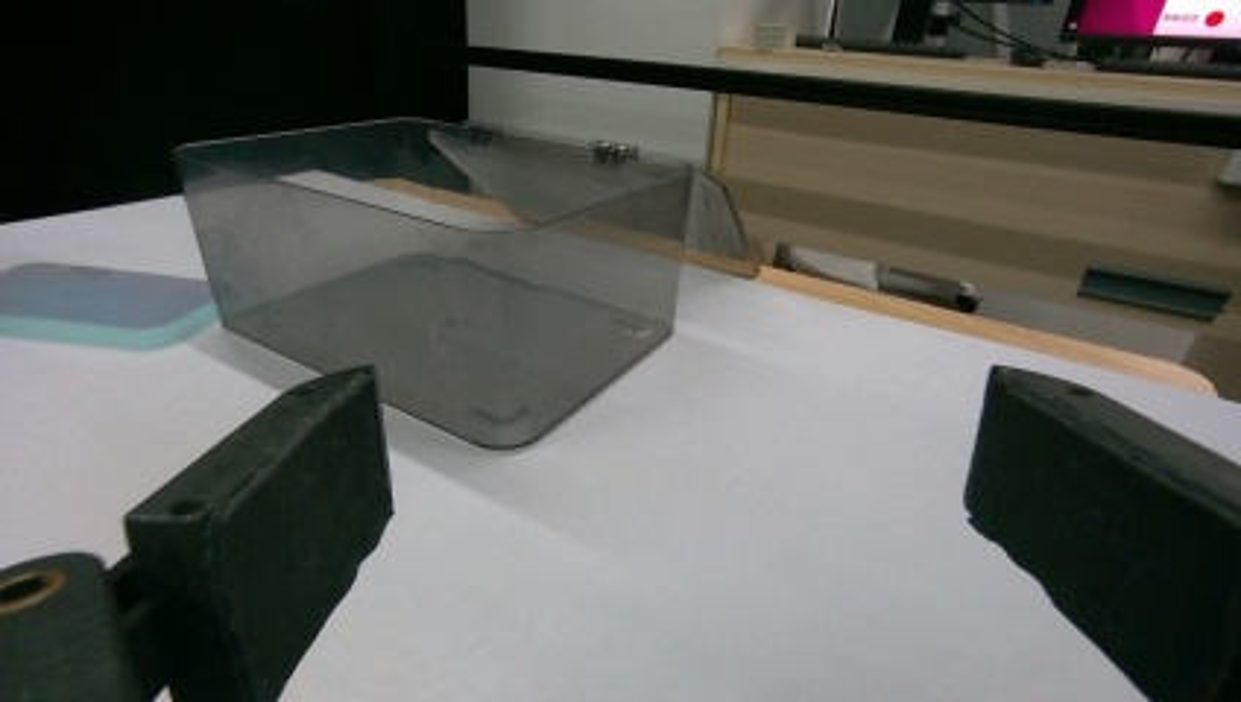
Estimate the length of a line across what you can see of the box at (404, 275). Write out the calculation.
Physical size ≈ 25.6 cm
Endpoints: (199, 247), (674, 312)
Size in the image = √((674 − 199)² + (312 − 247)²) = 479 px
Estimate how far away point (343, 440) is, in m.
0.08
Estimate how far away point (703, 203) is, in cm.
39.5
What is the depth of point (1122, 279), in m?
1.20
